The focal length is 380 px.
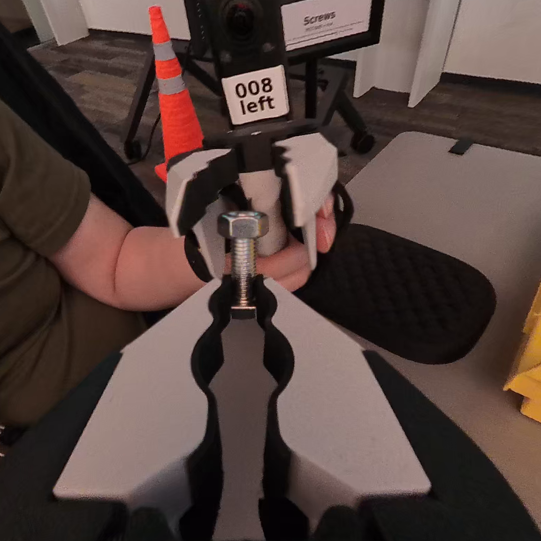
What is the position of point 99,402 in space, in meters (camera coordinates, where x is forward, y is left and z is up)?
(0.076, 0.037, -0.029)

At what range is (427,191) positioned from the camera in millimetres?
501

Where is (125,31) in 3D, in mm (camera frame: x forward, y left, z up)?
(3907, 1440, 2307)

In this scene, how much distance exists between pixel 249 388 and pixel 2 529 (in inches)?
10.58

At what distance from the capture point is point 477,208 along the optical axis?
470 millimetres

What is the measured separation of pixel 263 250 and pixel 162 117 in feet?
5.65

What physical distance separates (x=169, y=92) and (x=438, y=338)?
1695 mm

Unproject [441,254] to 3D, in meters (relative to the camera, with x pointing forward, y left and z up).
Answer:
(0.388, -0.167, 0.013)

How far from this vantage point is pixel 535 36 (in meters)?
2.24

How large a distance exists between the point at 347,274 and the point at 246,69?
206mm

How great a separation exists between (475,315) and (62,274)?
41.1 cm

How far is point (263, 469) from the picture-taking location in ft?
0.86

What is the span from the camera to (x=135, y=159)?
84.10 inches

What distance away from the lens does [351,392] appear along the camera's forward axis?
0.08 meters

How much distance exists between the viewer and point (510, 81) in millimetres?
2433

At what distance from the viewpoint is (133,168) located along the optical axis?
2.09 m

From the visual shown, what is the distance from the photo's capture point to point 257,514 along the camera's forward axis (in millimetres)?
242
